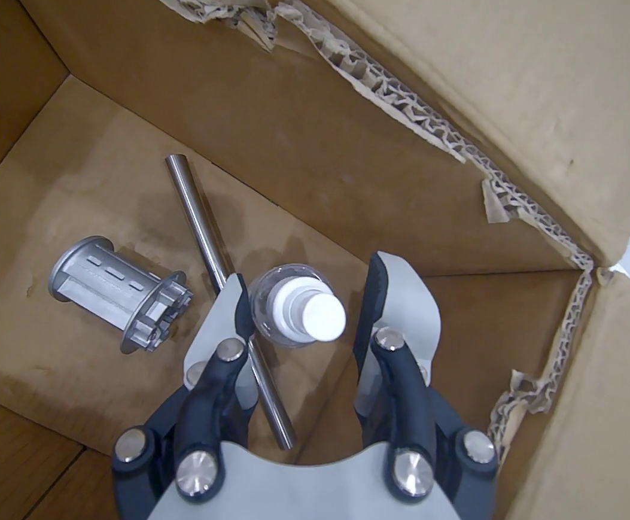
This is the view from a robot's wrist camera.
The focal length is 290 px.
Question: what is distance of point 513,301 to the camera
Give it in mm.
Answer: 140mm

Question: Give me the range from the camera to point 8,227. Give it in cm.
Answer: 19.0cm

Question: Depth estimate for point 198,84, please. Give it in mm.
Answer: 136mm

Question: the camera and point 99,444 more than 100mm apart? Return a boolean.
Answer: True

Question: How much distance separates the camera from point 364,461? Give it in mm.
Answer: 60mm

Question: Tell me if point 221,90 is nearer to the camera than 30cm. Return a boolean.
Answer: True

